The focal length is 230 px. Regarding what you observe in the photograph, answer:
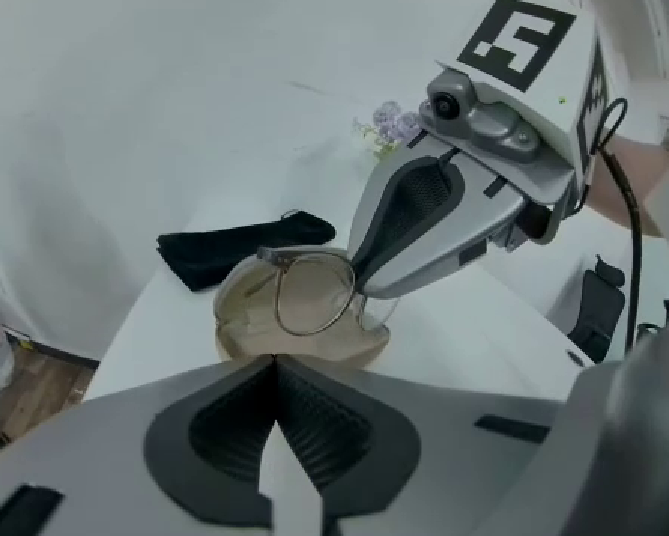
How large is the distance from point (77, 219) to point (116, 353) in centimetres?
56.9

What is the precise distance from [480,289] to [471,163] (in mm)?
441

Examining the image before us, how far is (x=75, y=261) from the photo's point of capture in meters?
0.391

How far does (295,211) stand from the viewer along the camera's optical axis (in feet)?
1.768

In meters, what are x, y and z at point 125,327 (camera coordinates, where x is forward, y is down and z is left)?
(0.149, 0.061, 0.184)

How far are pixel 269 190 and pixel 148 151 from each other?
0.995ft

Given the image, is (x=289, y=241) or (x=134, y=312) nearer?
(x=134, y=312)

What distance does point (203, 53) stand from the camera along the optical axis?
0.291 meters

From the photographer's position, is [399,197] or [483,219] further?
[399,197]

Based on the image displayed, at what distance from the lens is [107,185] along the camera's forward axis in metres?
0.345

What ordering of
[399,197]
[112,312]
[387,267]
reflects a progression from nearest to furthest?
[387,267], [399,197], [112,312]

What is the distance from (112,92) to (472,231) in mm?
655

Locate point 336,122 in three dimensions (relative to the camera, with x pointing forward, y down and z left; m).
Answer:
(0.464, -0.329, -0.017)

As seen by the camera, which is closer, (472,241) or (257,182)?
(472,241)

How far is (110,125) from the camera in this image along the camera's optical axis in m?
0.284

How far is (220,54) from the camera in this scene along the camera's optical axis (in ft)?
1.002

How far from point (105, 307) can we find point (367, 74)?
100.5cm

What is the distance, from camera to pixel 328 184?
53.5cm

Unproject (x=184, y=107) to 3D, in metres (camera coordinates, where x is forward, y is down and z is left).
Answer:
(0.336, -0.340, 0.301)

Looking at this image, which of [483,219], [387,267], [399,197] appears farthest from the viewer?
[399,197]

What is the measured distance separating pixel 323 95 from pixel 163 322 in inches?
20.66

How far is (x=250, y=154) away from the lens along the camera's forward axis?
1.436 feet

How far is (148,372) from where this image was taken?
0.135 metres
